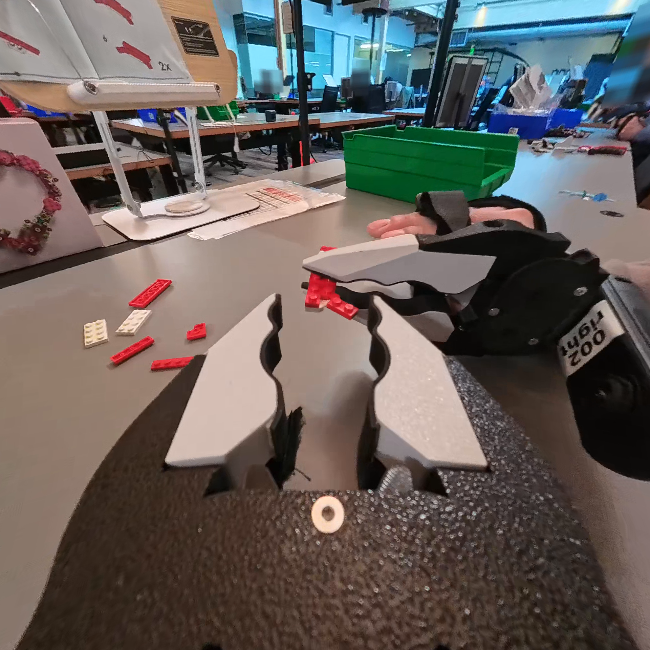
- pixel (21, 499) z distance from camera: 147 mm
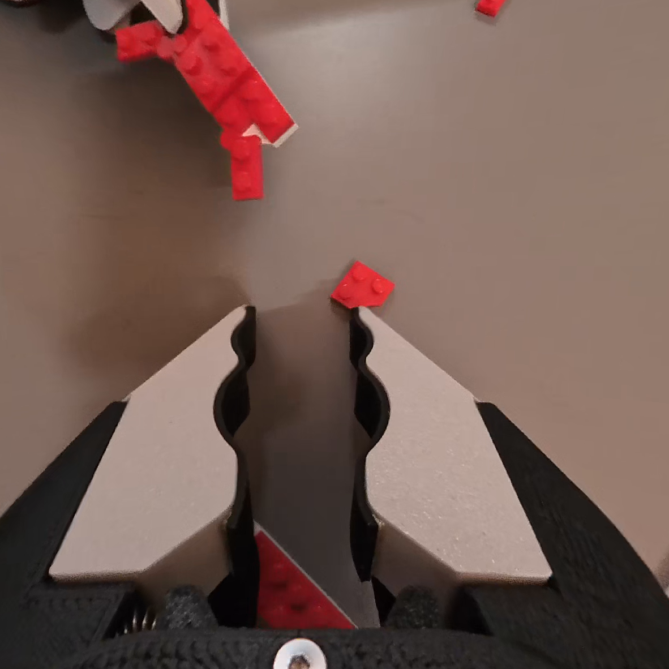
- pixel (28, 317) z distance from camera: 157 mm
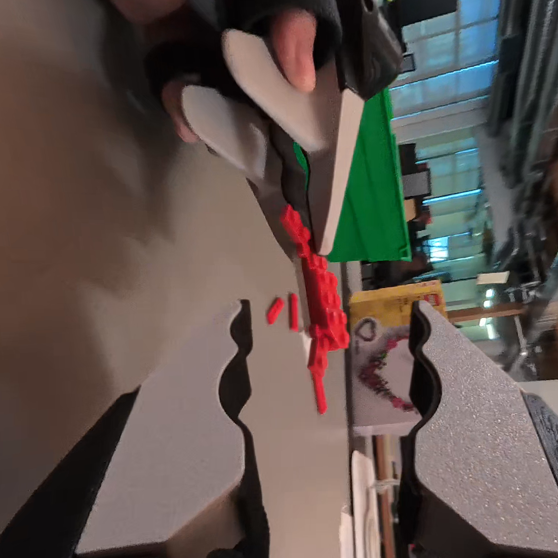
- pixel (452, 347) z distance from camera: 100 mm
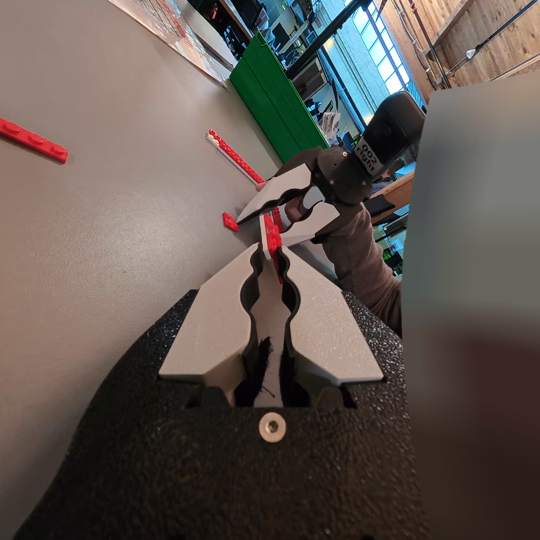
- pixel (131, 230) z distance from camera: 134 mm
